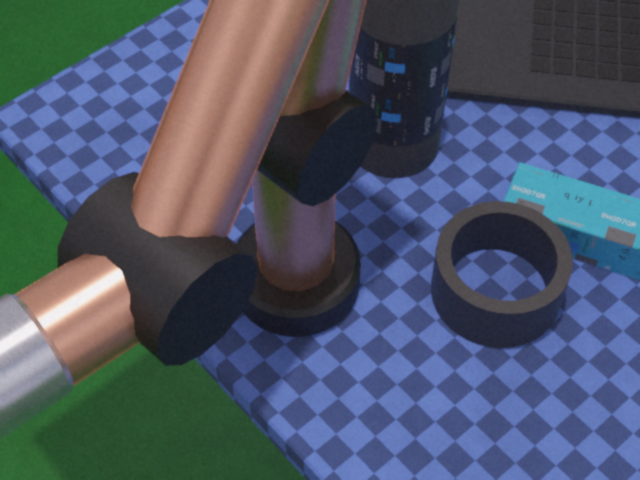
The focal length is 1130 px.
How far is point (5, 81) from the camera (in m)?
2.034
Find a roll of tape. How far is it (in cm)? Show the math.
Pixel: (511, 237)
Edges: (482, 345), (517, 203)
Size in pixels = sqrt((517 - 482)**2 + (345 - 203)**2) = 146 px
Real size ~ 10.8 cm
Depth = focal length * real size / size in pixels = 1130 * 10.8 / 146 = 83.6 cm
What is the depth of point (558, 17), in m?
0.996
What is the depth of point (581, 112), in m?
0.950
